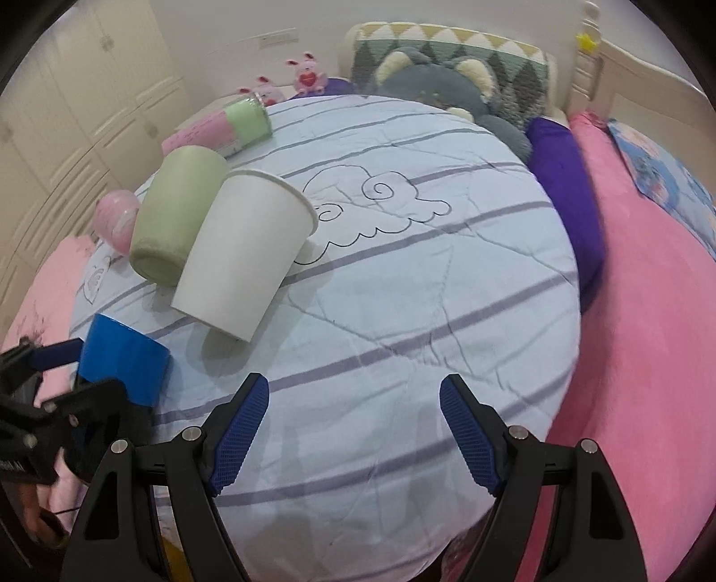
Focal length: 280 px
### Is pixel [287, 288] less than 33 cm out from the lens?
Yes.

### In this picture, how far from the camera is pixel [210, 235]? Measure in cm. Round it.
The camera is 13 cm from pixel [210, 235].

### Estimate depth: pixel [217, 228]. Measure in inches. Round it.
Roughly 5 in from the viewpoint.

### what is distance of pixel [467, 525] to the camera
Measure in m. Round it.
I'd say 0.10 m.

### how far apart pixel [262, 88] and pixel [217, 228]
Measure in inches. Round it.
approx 26 in

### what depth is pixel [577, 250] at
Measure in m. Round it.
The depth is 0.34 m.

